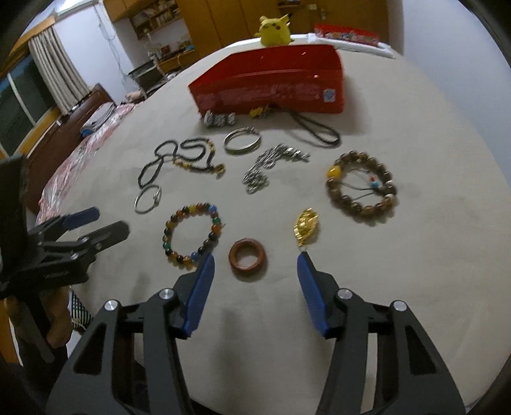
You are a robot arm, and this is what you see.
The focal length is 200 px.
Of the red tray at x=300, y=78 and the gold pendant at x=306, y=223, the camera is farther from the red tray.
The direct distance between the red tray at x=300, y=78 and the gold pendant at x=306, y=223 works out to 8 in.
